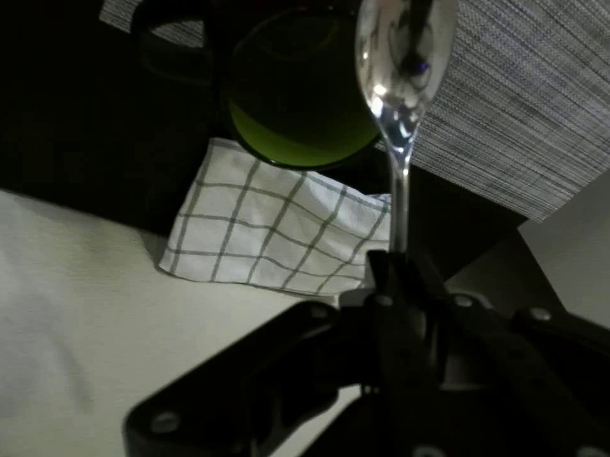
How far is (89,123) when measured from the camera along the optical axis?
33.2 cm

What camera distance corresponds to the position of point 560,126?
0.395 m

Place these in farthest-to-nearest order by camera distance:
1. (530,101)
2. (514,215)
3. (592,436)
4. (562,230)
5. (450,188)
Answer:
1. (562,230)
2. (514,215)
3. (450,188)
4. (530,101)
5. (592,436)

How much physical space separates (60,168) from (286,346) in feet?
1.049

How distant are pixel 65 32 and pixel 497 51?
287mm

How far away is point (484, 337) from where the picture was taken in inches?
4.04

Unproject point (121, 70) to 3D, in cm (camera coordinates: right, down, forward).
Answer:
(-12.0, -10.3, 30.7)

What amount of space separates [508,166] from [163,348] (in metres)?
0.337

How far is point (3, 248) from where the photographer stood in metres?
0.340

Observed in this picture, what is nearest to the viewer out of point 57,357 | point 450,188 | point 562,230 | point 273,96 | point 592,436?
point 592,436

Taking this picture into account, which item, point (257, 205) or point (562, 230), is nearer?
point (257, 205)

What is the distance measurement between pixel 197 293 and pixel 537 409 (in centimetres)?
37.1

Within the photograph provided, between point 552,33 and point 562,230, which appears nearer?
point 552,33

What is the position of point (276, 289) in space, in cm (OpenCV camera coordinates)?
(-3.0, 6.3, 47.8)

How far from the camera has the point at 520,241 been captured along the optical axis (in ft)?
1.939

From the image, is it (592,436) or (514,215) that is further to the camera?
(514,215)

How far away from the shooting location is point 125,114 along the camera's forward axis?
0.331 meters

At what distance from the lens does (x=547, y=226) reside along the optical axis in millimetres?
565

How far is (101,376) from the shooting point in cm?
32.8

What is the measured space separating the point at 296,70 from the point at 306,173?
0.519ft

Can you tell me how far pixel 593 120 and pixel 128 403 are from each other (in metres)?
0.432

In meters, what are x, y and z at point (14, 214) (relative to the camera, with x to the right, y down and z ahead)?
(-0.223, -0.011, 0.361)

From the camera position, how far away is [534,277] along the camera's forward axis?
1.919ft
